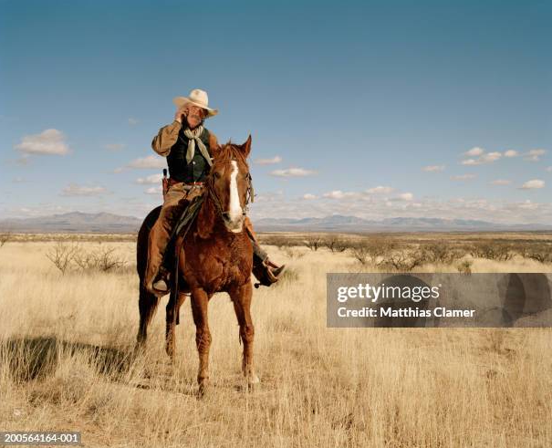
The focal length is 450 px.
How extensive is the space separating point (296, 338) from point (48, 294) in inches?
255

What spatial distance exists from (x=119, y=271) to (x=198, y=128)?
1317 cm

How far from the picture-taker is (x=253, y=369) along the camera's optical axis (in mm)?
5557

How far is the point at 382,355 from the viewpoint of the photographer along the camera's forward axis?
6.78 metres

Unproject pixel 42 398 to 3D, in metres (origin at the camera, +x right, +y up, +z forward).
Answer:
(-2.56, -1.91, 4.92)

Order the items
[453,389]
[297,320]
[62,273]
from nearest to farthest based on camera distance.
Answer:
[453,389] → [297,320] → [62,273]

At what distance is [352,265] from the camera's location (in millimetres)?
23134

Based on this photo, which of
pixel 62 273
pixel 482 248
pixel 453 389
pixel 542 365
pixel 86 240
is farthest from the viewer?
pixel 86 240

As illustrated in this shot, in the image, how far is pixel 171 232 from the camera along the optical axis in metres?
5.82

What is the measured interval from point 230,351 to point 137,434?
2871 mm

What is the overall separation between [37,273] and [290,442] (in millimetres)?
14912

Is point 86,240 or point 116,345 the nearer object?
point 116,345

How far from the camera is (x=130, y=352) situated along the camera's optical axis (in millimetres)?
6914

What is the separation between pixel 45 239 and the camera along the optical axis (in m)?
71.4

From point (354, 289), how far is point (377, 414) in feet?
29.0

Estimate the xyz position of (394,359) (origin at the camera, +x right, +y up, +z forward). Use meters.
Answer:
(1.72, -1.96, 6.51)

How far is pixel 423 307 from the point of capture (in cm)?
1143

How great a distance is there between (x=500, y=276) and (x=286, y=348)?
390 inches

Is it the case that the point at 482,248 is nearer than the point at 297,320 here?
No

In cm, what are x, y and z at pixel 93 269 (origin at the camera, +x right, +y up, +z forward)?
(-686, -171, 1685)

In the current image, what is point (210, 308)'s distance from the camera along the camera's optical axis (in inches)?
402

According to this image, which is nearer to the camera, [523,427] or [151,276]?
[523,427]

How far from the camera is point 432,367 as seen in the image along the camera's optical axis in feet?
21.6
